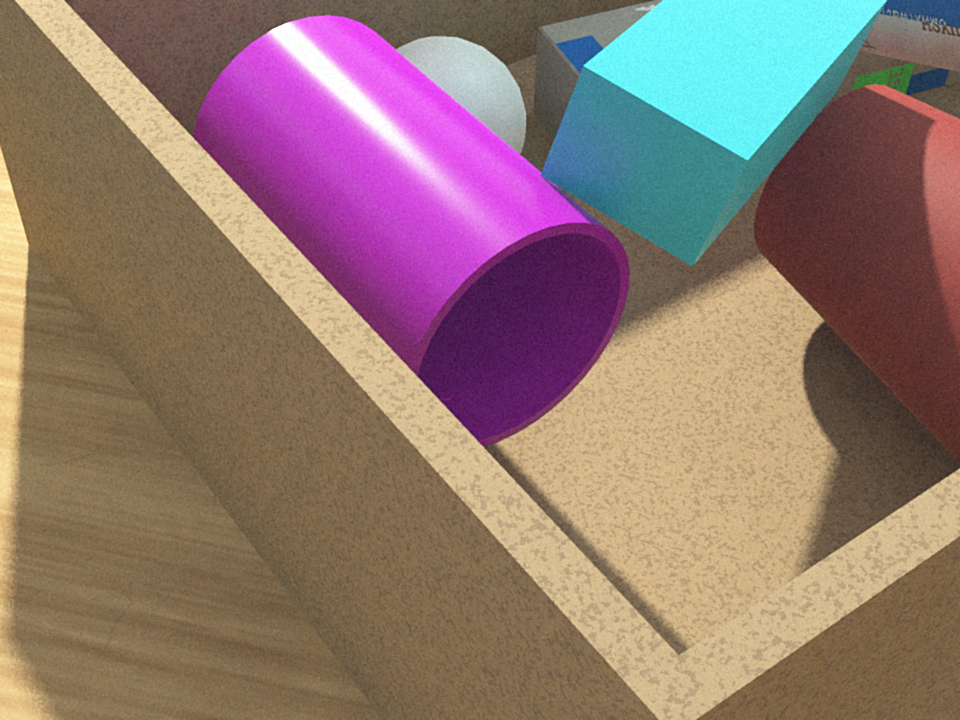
1. Determine whether the mug @ 419,219 is located at a distance greater than 10 cm from the camera. Answer in JSON.
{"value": true}
2. Judging from the image, how far is the block @ 701,110 from the mug @ 419,219 in centimetres? Answer in JSON.
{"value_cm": 6.9}
3. What distance separates pixel 370,106 from pixel 499,354 in centimetres? Answer in JSON.
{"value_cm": 7.5}
4. the camera and the block @ 701,110 less than 16 cm apart? Answer in JSON.
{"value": false}
